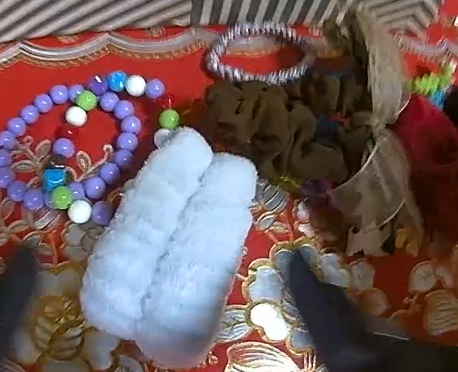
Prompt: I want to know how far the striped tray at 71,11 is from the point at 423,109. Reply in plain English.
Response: In the real scene, the striped tray at 71,11 and the point at 423,109 are separated by 192 mm, point to point.

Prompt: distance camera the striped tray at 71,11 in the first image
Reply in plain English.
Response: The scene depth at the striped tray at 71,11 in the first image is 178 mm.

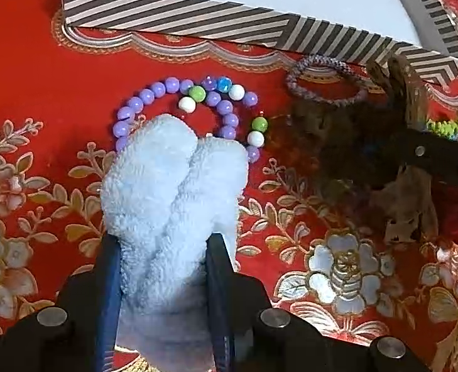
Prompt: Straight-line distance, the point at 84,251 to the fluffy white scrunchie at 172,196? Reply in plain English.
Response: The vector from the point at 84,251 to the fluffy white scrunchie at 172,196 has a length of 83 mm.

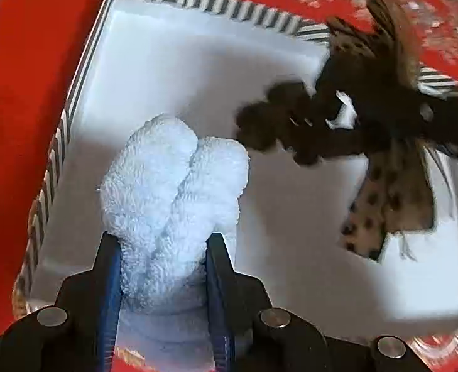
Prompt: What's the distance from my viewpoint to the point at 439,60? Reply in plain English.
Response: The point at 439,60 appears at a camera distance of 404 mm.

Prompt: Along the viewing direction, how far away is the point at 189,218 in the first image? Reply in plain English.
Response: Along the camera's viewing axis, the point at 189,218 in the first image is 131 mm out.

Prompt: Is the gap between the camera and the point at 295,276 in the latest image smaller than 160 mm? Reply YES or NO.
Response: NO

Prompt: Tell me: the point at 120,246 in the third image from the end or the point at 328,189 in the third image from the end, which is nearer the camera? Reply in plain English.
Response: Comparing how far the point at 120,246 in the third image from the end and the point at 328,189 in the third image from the end are from the camera, the nearer is the point at 120,246 in the third image from the end.

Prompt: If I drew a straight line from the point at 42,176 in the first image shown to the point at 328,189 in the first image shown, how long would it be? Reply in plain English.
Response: Going straight from the point at 42,176 in the first image shown to the point at 328,189 in the first image shown covers 128 mm.

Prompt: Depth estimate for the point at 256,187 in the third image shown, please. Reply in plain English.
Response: The depth of the point at 256,187 in the third image shown is 244 mm.

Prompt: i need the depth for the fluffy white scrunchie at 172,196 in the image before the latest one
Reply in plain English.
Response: The fluffy white scrunchie at 172,196 in the image before the latest one has a depth from the camera of 119 mm.

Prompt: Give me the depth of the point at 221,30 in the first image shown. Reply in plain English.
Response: The camera sees the point at 221,30 in the first image shown at a depth of 216 mm.

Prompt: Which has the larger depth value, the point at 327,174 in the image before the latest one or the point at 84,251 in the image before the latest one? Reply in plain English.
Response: Of the point at 327,174 in the image before the latest one and the point at 84,251 in the image before the latest one, the more remote from the camera is the point at 327,174 in the image before the latest one.

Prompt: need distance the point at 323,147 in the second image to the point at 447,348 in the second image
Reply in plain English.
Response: The segment joining the point at 323,147 in the second image and the point at 447,348 in the second image has a length of 161 mm.

